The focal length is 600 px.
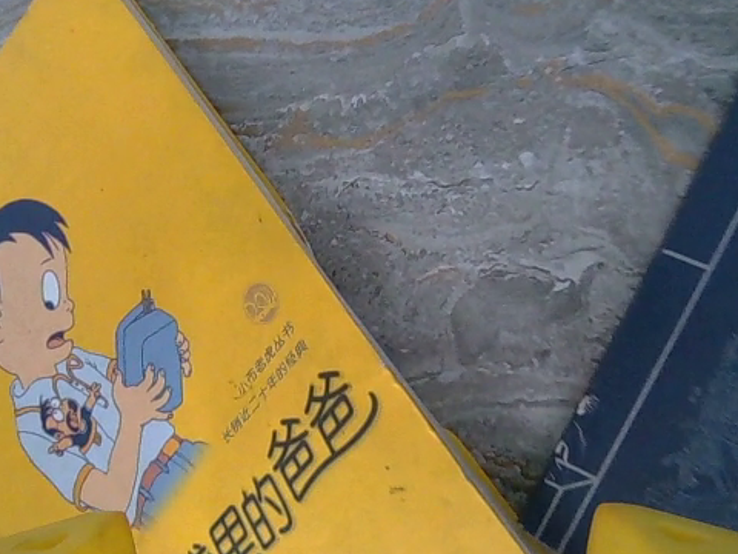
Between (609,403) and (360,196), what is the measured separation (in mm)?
75

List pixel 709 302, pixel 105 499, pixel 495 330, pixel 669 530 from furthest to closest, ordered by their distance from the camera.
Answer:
pixel 105 499
pixel 495 330
pixel 709 302
pixel 669 530

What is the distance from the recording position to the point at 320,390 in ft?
0.448

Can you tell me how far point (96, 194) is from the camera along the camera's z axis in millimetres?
158

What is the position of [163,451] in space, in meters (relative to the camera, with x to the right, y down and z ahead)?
(-0.054, 0.046, 0.155)

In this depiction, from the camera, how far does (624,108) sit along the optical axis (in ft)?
0.431

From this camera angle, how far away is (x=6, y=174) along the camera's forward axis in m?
0.168

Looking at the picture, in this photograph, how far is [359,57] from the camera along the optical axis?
150mm

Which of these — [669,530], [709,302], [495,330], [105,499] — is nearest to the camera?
[669,530]

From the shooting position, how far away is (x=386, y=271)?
14.9 cm

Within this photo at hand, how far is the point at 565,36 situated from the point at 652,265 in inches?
2.11

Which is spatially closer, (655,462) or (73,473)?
(655,462)

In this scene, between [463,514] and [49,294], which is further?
[49,294]

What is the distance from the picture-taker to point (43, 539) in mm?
78

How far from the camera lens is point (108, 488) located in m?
0.163

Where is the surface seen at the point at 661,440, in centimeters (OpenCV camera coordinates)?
(6.0, 3.4, 12.2)

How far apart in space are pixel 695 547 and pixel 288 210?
0.378 ft

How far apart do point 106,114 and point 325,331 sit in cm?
8.2

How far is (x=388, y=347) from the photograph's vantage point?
0.149m

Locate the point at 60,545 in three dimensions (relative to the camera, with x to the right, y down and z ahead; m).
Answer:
(-0.040, 0.035, 0.075)

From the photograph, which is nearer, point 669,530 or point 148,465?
point 669,530

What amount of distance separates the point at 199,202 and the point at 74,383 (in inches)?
2.59
